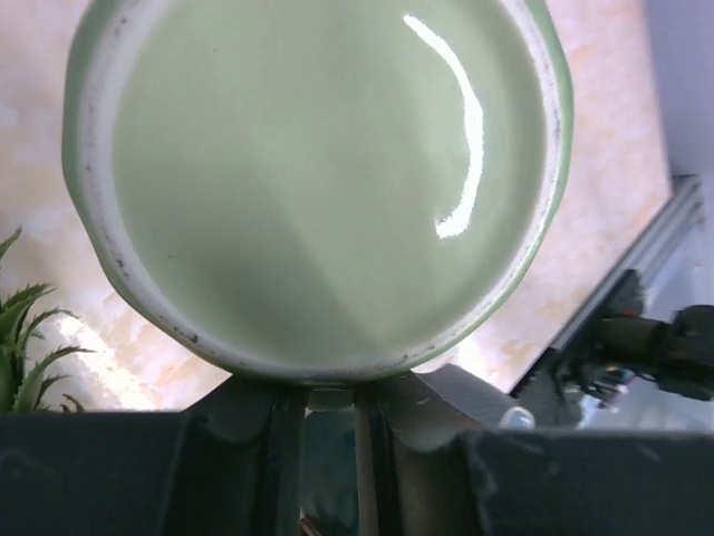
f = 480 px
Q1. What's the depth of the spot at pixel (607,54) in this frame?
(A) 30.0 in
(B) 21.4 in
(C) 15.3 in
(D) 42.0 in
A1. (B)

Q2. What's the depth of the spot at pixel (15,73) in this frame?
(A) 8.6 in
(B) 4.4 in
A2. (A)

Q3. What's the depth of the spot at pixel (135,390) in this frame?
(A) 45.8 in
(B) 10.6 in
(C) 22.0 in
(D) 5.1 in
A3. (B)

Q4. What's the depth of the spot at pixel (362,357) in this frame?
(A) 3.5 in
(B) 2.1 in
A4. (A)

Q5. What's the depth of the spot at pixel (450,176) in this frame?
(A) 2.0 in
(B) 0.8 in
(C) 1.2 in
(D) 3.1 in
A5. (D)

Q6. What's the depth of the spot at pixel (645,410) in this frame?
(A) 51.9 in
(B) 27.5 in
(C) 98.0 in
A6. (B)

